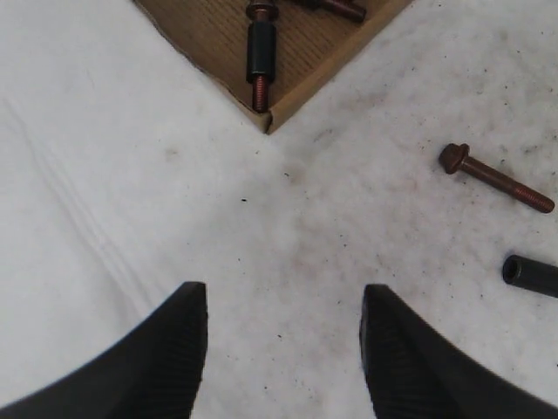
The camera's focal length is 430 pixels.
Any idea how far pixel [231, 31] is from pixel [340, 254]? [cm] Answer in JSON.
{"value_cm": 15.6}
Distance, pixel [30, 158] to pixel [384, 293]? [cm] Answer in JSON.
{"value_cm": 23.3}
Estimate depth: pixel [30, 158]. [cm] Answer in JSON.
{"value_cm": 25.7}
For this image, determine the depth of pixel [231, 31]. [cm] Answer in JSON.
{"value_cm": 27.7}
